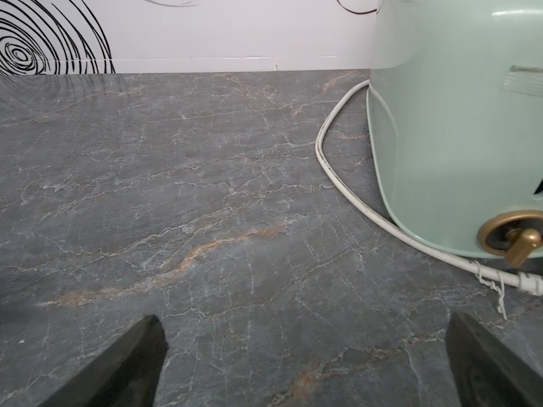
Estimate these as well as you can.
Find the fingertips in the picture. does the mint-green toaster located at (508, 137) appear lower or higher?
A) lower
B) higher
B) higher
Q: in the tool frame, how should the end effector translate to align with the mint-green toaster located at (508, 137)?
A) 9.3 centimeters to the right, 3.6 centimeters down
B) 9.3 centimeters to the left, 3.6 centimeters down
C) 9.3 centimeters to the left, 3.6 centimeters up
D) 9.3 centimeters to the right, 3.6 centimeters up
D) 9.3 centimeters to the right, 3.6 centimeters up
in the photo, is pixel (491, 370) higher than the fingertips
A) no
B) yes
A) no
